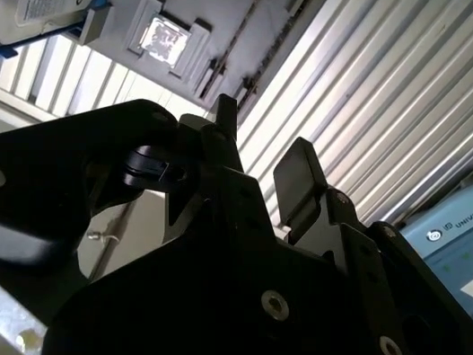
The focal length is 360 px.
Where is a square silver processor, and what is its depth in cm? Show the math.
Location: (163, 41)
Edges: (145, 29), (182, 51)
Apparent span = √((182 - 145)² + (51 - 29)²) = 43 px
True span ≈ 3.7 cm
Depth = focal length × true span / apparent span = 360 × 3.7 / 43 = 31.0 cm
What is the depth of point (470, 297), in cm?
45.6
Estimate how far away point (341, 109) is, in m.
0.367
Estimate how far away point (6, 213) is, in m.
0.062
